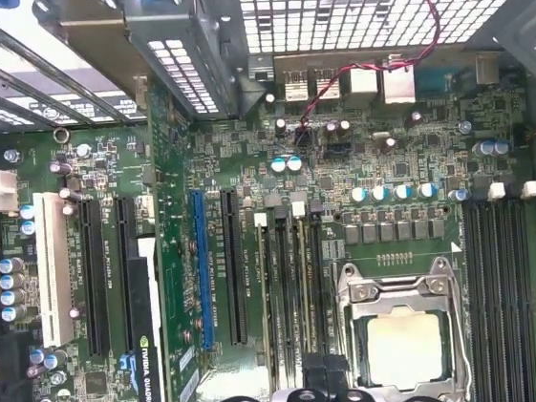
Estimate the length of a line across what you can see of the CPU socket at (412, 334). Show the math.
True size ≈ 7.3 cm
Opposite edges: (342, 339), (461, 331)
Apparent size = √((461 - 342)² + (339 - 331)²) = 119 px
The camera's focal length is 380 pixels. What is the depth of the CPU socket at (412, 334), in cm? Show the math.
Distance from the camera = focal length × true size / apparent size = 380 × 7.3 / 119 = 23.3 cm
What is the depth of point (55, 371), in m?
0.220
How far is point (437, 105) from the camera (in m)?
0.231
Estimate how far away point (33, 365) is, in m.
0.214
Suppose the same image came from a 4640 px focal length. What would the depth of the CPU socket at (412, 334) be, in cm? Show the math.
Distance from the camera = focal length × true size / apparent size = 4640 × 7.3 / 119 = 284.6 cm
